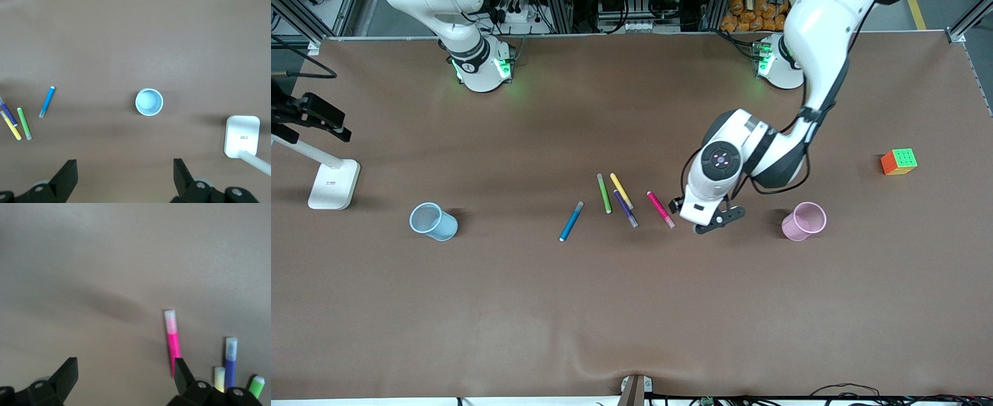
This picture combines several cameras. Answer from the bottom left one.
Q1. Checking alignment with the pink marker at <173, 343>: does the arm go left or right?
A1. right

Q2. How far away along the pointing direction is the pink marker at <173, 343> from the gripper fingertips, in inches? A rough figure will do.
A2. 4

